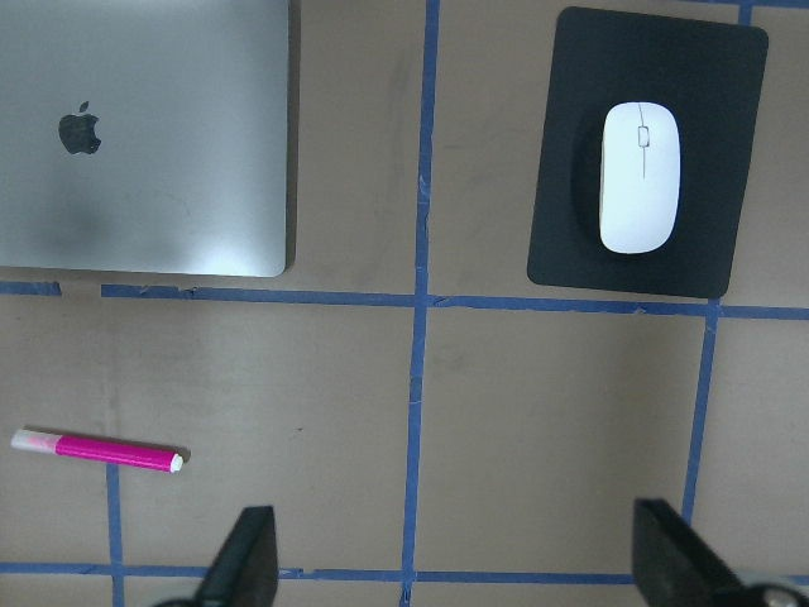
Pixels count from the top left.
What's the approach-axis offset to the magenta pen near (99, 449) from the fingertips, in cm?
About 30.2 cm.
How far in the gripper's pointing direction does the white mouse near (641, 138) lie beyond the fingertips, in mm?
283 mm along the approach axis.
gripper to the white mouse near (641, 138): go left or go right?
Right for the white mouse near (641, 138).
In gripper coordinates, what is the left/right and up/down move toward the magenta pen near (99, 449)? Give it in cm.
You'd move 26.0 cm to the left and 8.7 cm down.
